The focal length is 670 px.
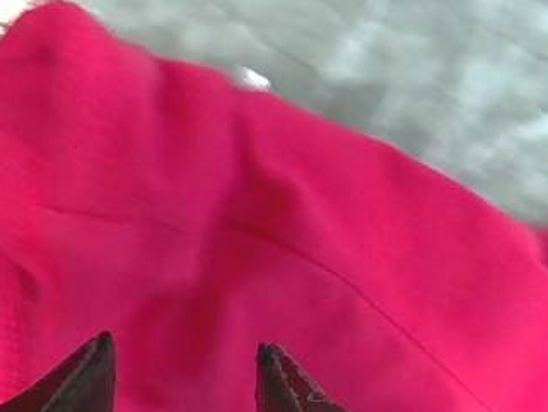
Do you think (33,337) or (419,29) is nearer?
(33,337)

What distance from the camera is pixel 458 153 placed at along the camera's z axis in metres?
0.21

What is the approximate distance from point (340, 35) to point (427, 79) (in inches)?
1.14

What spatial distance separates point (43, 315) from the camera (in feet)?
0.57

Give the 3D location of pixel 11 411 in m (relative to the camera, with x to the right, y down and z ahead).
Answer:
(-0.039, 0.031, 0.094)

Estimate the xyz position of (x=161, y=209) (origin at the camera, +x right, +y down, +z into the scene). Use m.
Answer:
(-0.030, 0.001, 0.175)

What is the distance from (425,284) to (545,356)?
0.160ft

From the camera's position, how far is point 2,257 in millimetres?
169

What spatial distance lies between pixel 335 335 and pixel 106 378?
0.275ft

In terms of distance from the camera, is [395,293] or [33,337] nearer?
[33,337]

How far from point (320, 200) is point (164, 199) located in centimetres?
4.3

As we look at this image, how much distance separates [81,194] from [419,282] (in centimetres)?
10.0

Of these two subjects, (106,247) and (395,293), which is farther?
(395,293)

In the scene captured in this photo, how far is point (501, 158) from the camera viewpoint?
210 mm

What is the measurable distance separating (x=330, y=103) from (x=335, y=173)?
0.02 metres

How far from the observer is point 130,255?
0.574 ft

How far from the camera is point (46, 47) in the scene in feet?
0.53

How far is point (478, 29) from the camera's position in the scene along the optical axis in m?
0.20

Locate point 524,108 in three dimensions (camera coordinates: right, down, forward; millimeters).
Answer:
(74, -28, 209)

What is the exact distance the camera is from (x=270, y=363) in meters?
0.13

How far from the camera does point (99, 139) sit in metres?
0.17
